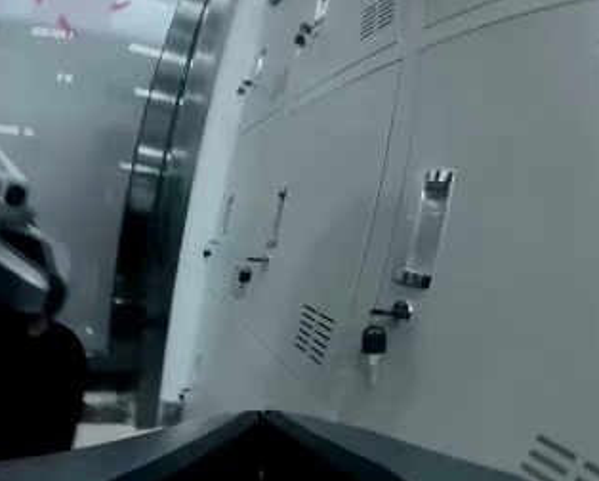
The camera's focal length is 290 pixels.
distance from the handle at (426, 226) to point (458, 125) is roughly 10.3 cm
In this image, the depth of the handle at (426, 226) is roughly 26.7 cm.
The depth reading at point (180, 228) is 89.0 cm.
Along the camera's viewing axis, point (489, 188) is 22.4 cm out.
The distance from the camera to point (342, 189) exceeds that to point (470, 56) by 13.3 cm.
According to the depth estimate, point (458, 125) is 25.7 cm from the camera.
